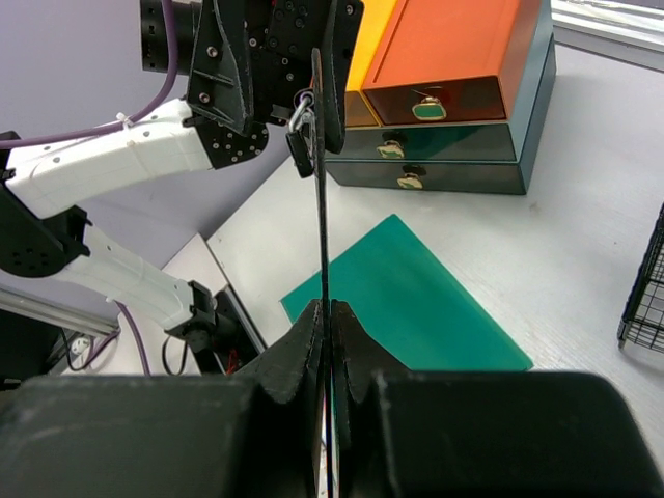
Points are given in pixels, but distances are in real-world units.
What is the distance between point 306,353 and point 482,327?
491mm

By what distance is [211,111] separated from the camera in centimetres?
27.4

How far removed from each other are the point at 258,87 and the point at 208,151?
121mm

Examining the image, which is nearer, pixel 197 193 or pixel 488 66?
pixel 488 66

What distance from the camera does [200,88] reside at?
266 mm

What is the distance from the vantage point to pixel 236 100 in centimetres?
25.2

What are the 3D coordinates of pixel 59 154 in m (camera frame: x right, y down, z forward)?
(-0.253, -0.088, 0.380)

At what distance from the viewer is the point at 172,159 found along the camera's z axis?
393 millimetres

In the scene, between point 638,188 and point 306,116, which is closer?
point 306,116

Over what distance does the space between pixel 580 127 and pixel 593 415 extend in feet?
2.240

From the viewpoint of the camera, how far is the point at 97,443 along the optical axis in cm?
3.0

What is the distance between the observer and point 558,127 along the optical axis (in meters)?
0.607

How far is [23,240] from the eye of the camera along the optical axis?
1.298 ft

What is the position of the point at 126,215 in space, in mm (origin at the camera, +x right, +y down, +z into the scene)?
(-402, -64, 808)

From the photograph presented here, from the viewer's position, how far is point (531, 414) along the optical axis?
0.103 ft

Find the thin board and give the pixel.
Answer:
[323, 208]

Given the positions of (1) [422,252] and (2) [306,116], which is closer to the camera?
(2) [306,116]

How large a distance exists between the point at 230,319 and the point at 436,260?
1.205ft
